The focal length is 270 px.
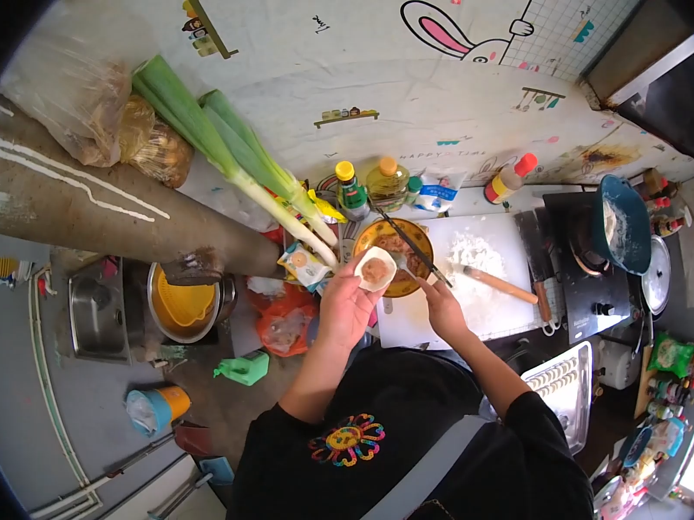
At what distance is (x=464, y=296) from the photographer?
63.9 cm

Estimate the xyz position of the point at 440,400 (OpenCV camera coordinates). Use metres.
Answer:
(0.129, 0.196, 0.320)

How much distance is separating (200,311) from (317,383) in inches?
26.39

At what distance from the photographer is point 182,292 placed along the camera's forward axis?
850 millimetres

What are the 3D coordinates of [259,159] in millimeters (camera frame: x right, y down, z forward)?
(-130, -149, 362)

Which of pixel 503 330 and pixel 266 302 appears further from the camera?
pixel 266 302

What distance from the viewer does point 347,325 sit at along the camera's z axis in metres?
0.327

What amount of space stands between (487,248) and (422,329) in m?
0.279

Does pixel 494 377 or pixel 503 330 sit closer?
pixel 494 377

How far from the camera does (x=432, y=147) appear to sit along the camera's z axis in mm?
478

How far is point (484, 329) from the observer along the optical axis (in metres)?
0.638

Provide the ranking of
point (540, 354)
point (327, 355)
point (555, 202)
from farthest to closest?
point (540, 354), point (555, 202), point (327, 355)

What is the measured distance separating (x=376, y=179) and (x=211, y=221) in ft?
1.073

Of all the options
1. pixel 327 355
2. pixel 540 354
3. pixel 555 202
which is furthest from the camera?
pixel 540 354

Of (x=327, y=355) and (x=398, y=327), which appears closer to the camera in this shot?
(x=327, y=355)

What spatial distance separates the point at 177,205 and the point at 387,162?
363 mm

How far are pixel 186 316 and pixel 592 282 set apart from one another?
1299mm

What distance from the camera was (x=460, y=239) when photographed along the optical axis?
662 mm

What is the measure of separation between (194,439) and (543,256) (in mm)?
2132

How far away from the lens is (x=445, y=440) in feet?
0.764

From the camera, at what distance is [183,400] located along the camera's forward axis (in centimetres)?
130.3

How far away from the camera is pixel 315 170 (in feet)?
1.771

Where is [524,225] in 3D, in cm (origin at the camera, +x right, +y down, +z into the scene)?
(50.8, -10.8, 64.5)
